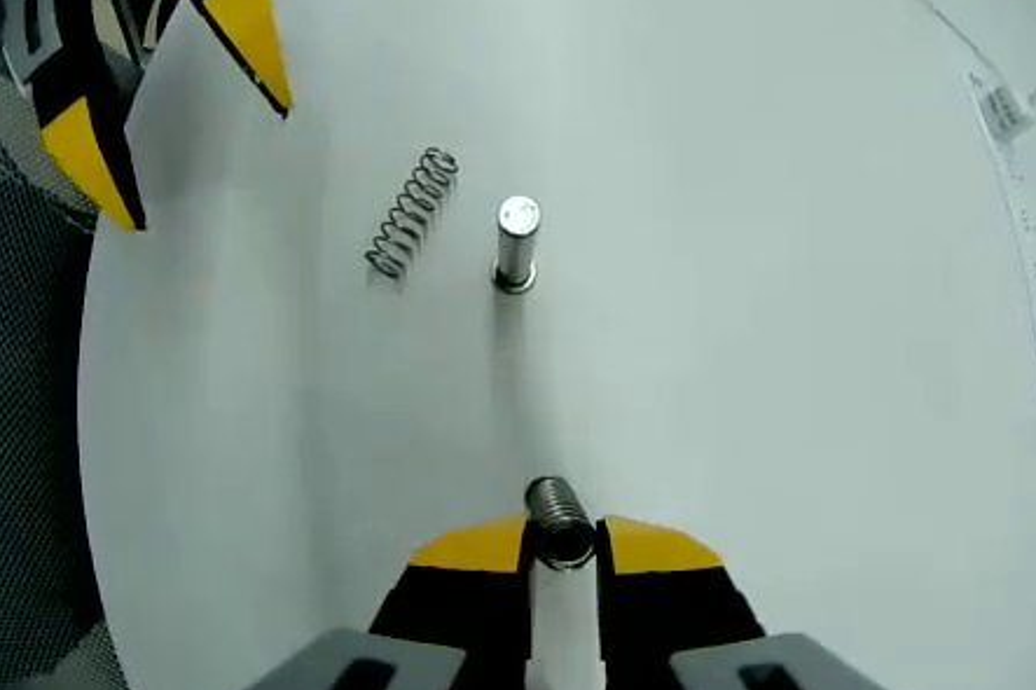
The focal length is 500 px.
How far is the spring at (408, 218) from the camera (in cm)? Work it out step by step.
Physical size ≈ 5.4 cm
Endpoints: (379, 273), (446, 149)
Size in the image = √((446 − 379)² + (273 − 149)²) = 141 px
Distance = focal length × physical size / size in the image = 500 × 5.4 / 141 = 19.1 cm
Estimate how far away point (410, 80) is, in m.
0.201
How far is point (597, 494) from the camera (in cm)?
16.9
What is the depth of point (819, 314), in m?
0.201
